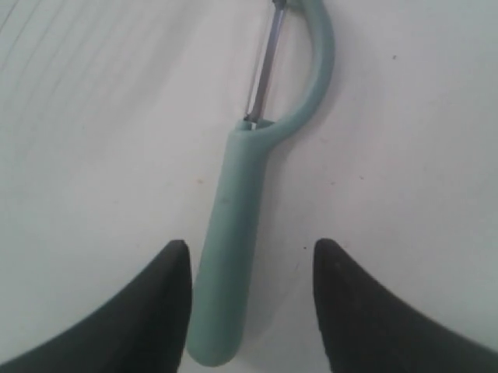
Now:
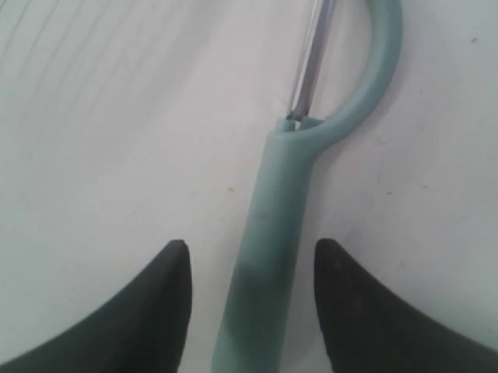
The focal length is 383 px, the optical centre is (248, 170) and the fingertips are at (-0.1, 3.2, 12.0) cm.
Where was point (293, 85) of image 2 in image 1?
[249, 92]
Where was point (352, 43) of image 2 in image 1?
[297, 57]
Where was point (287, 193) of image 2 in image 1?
[245, 183]
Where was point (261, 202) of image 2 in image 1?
[224, 191]
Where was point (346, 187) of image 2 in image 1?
[296, 179]
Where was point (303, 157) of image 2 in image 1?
[259, 151]
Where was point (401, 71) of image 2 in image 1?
[337, 81]
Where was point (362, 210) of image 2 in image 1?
[310, 198]
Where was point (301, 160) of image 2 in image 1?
[257, 154]
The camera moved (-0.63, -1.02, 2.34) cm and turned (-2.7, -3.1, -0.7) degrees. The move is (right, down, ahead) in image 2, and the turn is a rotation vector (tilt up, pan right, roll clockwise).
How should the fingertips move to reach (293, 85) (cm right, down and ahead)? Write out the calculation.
Match in image 1: (249, 92)
Lens distortion: small
With the camera's turn undone = (249, 92) rotated by (2.7, 3.1, 0.7) degrees = (271, 73)
Shift in x = 271 − 293 = -22 px
Pixels from centre = 271 − 248 = 23 px
Depth = (focal length × move right − pixels from centre × move ahead) ÷ shift = (383 × (-0.63) − 23 × 2.34) ÷ (-22) = (-241.29 − 53.82) ÷ (-22) = -295.11 ÷ (-22) = 13.4 cm
Right of the camera = (x − centre x) × depth ÷ focal length = (293 − 248) × 13.4 ÷ 383 = 1.6 cm
Down from the camera = (y − centre y) × depth ÷ focal length = (85 − 170) × 13.4 ÷ 383 = -3.0 cm
From the fingertips = (right, down, depth) − fingertips = (1.6, -3.0, 13.4) − (-0.1, 3.2, 12.0) = (1.7, -6.2, 1.4) cm
Between the fingers? no
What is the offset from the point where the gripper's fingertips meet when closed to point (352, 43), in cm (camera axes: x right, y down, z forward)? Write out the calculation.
Match in image 1: (297, 57)
Lens distortion: small
With the camera's turn undone = (297, 57) rotated by (2.7, 3.1, 0.7) degrees = (321, 37)
Shift in x = 321 − 352 = -31 px
Pixels from centre = 321 − 248 = 73 px
Depth = (focal length × move right − pixels from centre × move ahead) ÷ shift = (383 × (-0.63) − 73 × 2.34) ÷ (-31) = (-241.29 − 170.82) ÷ (-31) = -412.11 ÷ (-31) = 13.3 cm
Right of the camera = (x − centre x) × depth ÷ focal length = (352 − 248) × 13.3 ÷ 383 = 3.6 cm
Down from the camera = (y − centre y) × depth ÷ focal length = (43 − 170) × 13.3 ÷ 383 = -4.4 cm
From the fingertips = (right, down, depth) − fingertips = (3.6, -4.4, 13.3) − (-0.1, 3.2, 12.0) = (3.7, -7.6, 1.3) cm
Between the fingers? no
